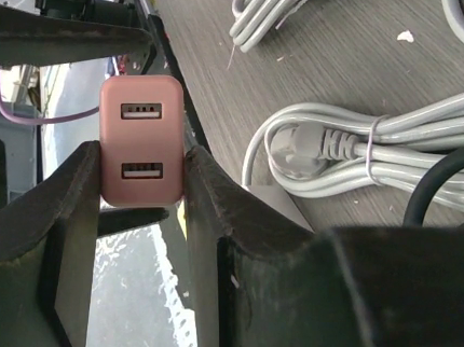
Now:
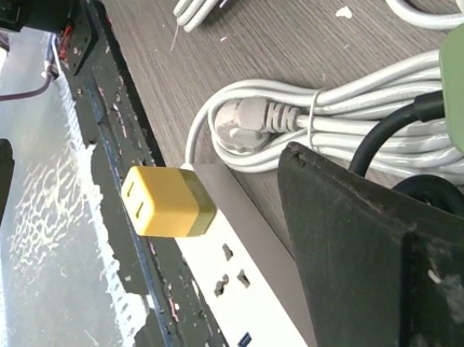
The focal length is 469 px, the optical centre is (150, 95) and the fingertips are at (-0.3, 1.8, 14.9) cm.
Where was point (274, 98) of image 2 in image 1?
[331, 124]
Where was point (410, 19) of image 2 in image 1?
out of view
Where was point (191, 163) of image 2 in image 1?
[247, 184]
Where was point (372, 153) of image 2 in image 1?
[434, 190]
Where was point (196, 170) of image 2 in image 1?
[254, 191]
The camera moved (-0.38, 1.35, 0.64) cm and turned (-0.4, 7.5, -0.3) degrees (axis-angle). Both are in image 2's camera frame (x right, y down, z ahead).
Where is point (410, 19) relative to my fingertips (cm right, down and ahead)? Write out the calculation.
Same point in image 1: out of view, so can't triangulate
Depth by eye ≈ 21.6 cm
Right of the camera = (x − centre x) × depth ÷ focal length = (410 − 150) × 21.6 ÷ 469 = 12.0 cm
Down from the camera = (y − centre y) × depth ÷ focal length = (19 − 95) × 21.6 ÷ 469 = -3.5 cm
Offset = (right, down, depth) − fingertips = (12.0, -3.5, 21.6) − (-0.3, 1.8, 14.9) = (12.3, -5.3, 6.7) cm
Would the fingertips close on that exact spot? no
